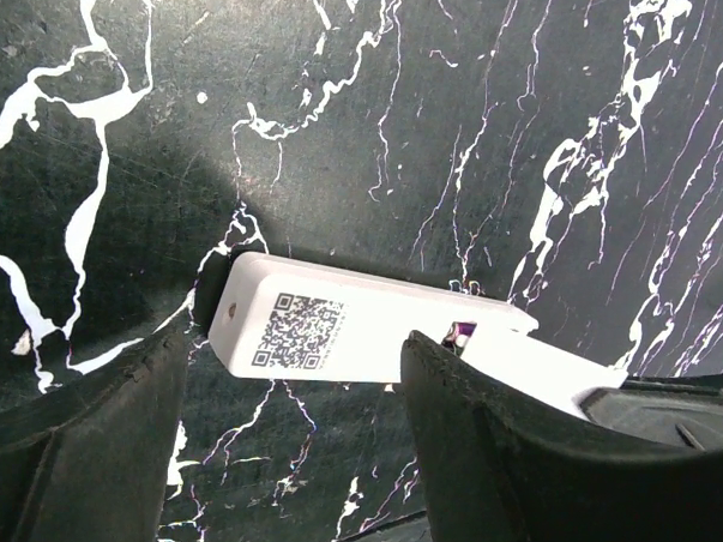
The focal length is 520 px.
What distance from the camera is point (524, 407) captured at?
9.4 centimetres

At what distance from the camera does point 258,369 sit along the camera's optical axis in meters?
0.157

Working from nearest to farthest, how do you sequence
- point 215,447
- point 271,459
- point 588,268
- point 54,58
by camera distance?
point 54,58
point 215,447
point 271,459
point 588,268

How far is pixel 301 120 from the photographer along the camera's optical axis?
0.154 metres

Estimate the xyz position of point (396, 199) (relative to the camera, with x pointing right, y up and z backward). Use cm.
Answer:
(1.2, 2.6, -18.9)

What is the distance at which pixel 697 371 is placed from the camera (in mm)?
472

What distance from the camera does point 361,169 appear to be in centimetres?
17.4

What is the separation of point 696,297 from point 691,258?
53 millimetres

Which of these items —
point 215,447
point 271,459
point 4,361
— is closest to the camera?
point 4,361

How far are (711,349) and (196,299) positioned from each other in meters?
0.468

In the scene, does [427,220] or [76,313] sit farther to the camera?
[427,220]

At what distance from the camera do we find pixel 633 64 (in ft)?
0.771

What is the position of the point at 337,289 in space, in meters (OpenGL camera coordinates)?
(-0.008, -0.006, -0.162)

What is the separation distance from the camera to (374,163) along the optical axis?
177mm

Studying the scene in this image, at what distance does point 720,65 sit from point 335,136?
0.732 ft

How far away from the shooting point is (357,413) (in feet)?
0.755

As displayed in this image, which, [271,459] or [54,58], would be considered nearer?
[54,58]

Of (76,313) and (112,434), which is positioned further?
(76,313)

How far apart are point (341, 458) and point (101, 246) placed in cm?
15.2

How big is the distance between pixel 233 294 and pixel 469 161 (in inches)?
4.12

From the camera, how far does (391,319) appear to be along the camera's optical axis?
183 mm

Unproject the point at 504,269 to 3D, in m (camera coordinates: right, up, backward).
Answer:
(0.064, 0.001, -0.246)

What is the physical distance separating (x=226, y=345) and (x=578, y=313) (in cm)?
22.2
